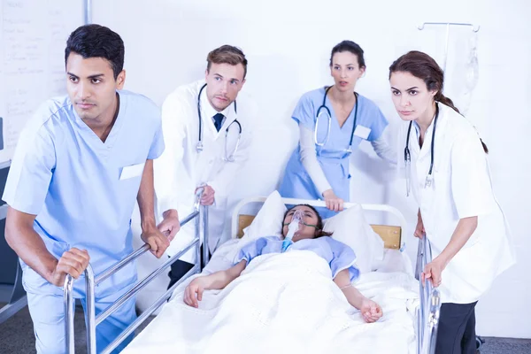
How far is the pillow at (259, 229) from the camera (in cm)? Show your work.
Endpoints: (282, 198), (231, 262)
Physical size ≈ 36.5 cm
Size in the image = √((282 - 231)² + (262 - 198)²) = 82 px
Focal length ≈ 580 px
Depth = focal length × physical size / size in the image = 580 × 36.5 / 82 = 258.2 cm
